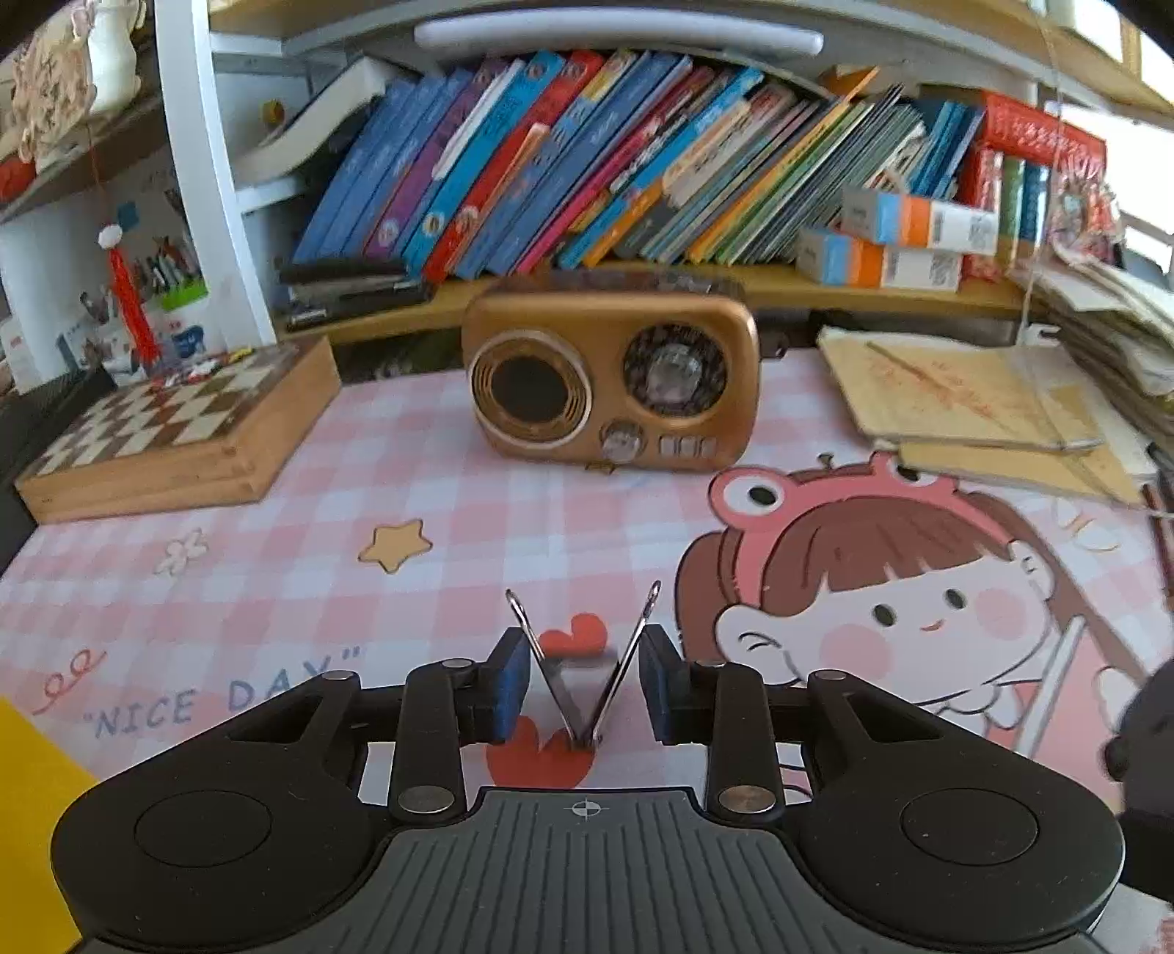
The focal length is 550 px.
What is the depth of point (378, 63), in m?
0.284
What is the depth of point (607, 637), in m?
0.190
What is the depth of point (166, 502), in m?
0.263
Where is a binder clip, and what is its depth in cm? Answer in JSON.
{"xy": [582, 660], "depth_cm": 18.3}
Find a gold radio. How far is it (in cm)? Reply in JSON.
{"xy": [613, 378], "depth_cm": 23.2}
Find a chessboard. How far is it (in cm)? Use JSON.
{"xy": [175, 425], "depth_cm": 26.4}
